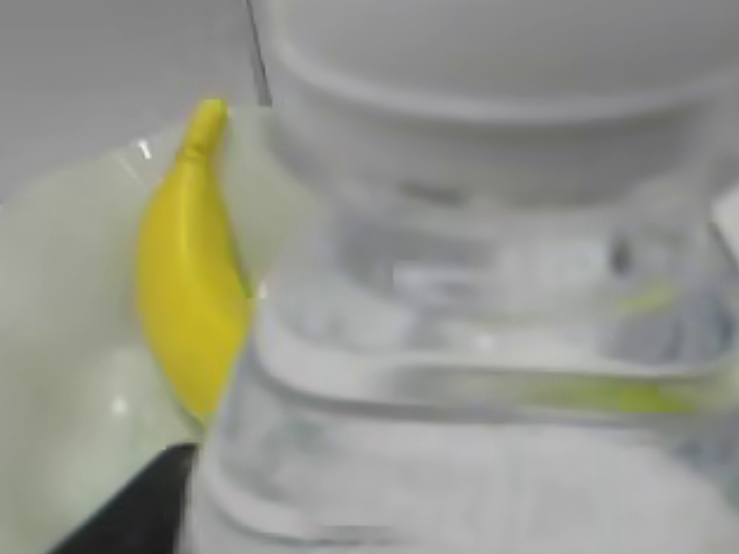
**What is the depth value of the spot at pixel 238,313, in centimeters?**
37.8cm

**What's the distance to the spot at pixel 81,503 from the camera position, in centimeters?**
36.9cm

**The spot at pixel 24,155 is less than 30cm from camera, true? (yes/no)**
No

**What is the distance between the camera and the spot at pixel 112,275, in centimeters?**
41.4cm

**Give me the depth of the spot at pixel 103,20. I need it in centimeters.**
46.4cm

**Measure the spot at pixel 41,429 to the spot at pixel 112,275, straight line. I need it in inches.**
2.4in

